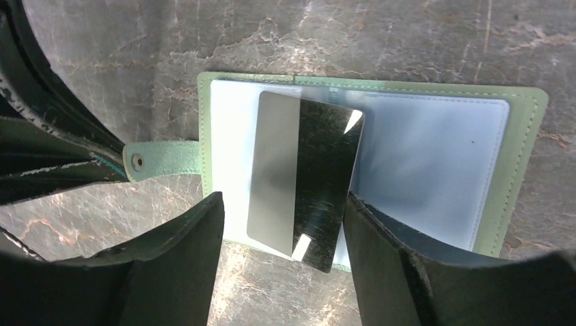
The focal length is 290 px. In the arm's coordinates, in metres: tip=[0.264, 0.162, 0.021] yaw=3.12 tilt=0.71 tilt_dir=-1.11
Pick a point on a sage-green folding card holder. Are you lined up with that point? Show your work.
Sage-green folding card holder: at (162, 157)
Going straight down, the gripper lands at: (290, 190)
Error right in the image ≈ -0.073 m
Error up in the image ≈ 0.014 m
Image right, in the arm's axes = (cos(yaw), sin(yaw)) = (cos(3.12), sin(3.12)) = (-1.000, 0.022)
Image up, in the arm's axes = (-sin(yaw), cos(yaw)) = (-0.022, -1.000)
Move = error right × image right + error up × image up = -0.073 × (-1.000, 0.022) + 0.014 × (-0.022, -1.000) = (0.073, -0.016) m
New position = tip + move = (0.264, 0.162) + (0.073, -0.016) = (0.337, 0.146) m
Distance to move = √(0.073² + (-0.016)²) = 0.075 m
Lined up (within 0.02 m)? 0.075 ≥ 0.02, so no
